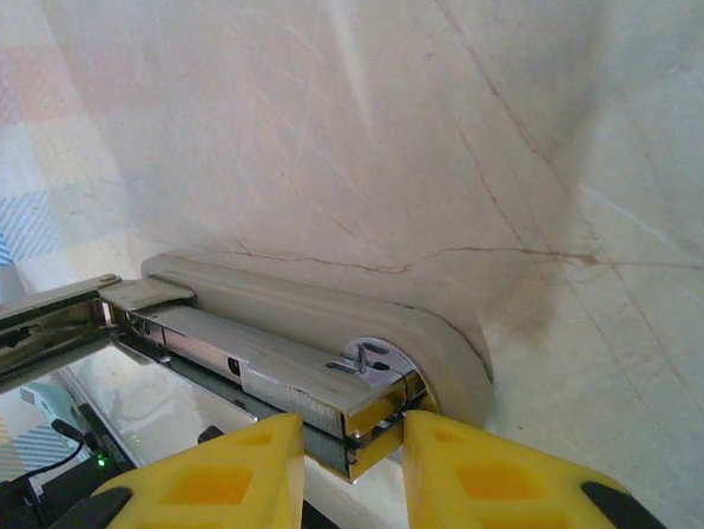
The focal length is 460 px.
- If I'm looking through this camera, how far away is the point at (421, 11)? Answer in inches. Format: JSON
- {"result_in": 2.9}
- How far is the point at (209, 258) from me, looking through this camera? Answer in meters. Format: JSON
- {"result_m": 0.159}
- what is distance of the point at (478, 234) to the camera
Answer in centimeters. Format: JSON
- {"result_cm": 8.0}
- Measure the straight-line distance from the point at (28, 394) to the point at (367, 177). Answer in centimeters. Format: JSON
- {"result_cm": 65.8}
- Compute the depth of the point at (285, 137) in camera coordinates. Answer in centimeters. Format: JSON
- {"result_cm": 10.7}
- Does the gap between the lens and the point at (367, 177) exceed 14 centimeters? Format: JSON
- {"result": false}
